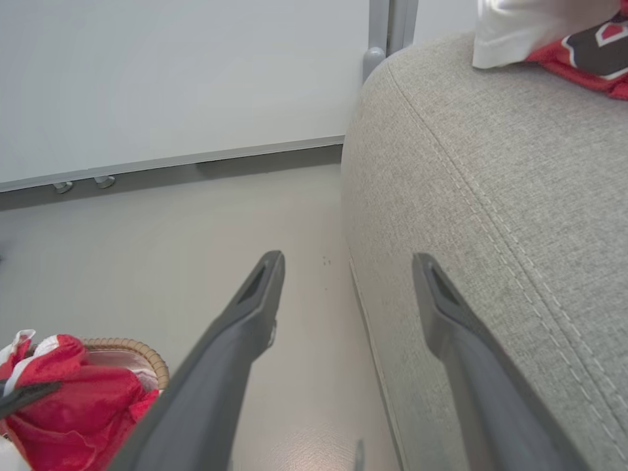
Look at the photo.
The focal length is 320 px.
Operator: Which is the more distant of the clothing seen at [82, 406] and the basket seen at [133, 350]?
Robot: the basket
Operator: Need the farther of the spot at pixel [495, 121] and the spot at pixel [174, 93] from the camera.
Robot: the spot at pixel [174, 93]
Operator: Can you tell if the spot at pixel [367, 435] is closer to the camera than the spot at pixel [549, 282]?
Robot: no
Operator: The spot at pixel [188, 25] — depth in cm?
Robot: 51.9cm
